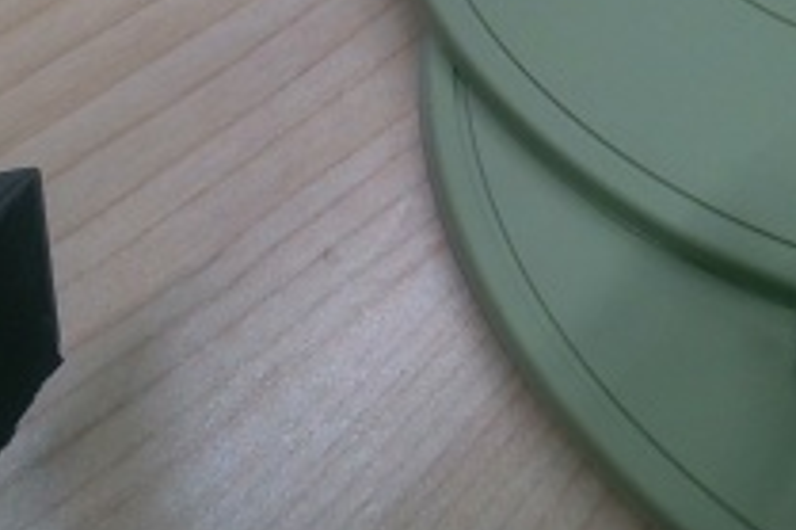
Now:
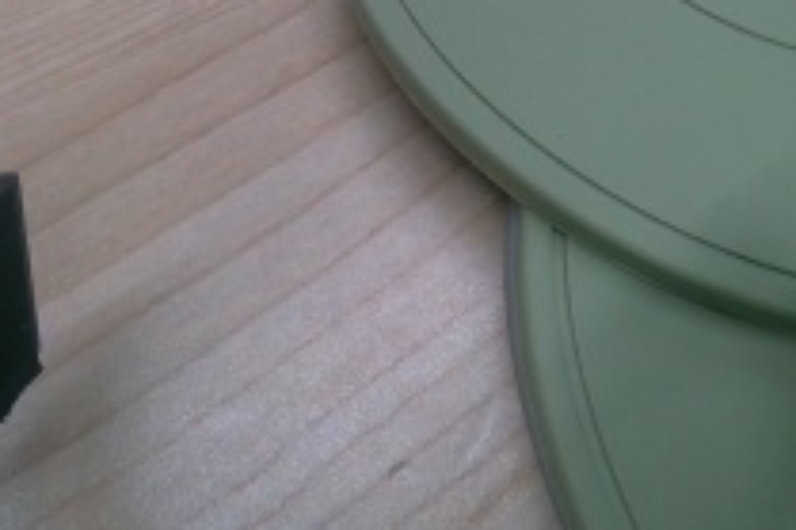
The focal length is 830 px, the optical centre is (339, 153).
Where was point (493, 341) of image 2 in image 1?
[417, 150]
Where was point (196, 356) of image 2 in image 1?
[157, 177]
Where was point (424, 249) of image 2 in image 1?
[355, 81]
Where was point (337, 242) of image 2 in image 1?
[278, 80]
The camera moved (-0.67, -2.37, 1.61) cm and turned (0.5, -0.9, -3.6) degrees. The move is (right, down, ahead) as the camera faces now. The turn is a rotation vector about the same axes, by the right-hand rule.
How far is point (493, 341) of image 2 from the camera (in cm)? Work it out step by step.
In image 1: (417, 150)
Lens distortion: small
Without the rotation = (417, 150) rotated by (-0.5, 0.9, 3.6) degrees = (430, 163)
Parallax in y = 163 - 341 = -178 px
Pixels from centre = 163 - 153 = 10 px
Depth = (focal length * move down - pixels from centre * move ahead) / parallax = (830 * (-2.37) - 10 * 1.61) / (-178) = (-1967.1 - 16.1) / (-178) = -1983.2 / (-178) = 11.1 cm
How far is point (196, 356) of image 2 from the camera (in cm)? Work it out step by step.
In image 1: (157, 177)
Lens distortion: small
Without the rotation = (157, 177) rotated by (-0.5, 0.9, 3.6) degrees = (169, 173)
Parallax in y = 173 - 356 = -183 px
Pixels from centre = 173 - 153 = 20 px
Depth = (focal length * move down - pixels from centre * move ahead) / parallax = (830 * (-2.37) - 20 * 1.61) / (-183) = (-1967.1 - 32.2) / (-183) = -1999.3 / (-183) = 10.9 cm
